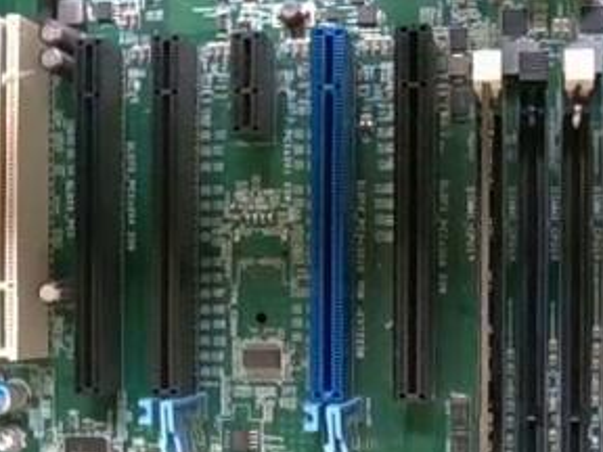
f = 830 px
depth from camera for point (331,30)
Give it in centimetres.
~20.5 centimetres
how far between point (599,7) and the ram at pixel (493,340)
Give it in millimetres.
~85 millimetres
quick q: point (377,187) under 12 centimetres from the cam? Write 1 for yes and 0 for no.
0
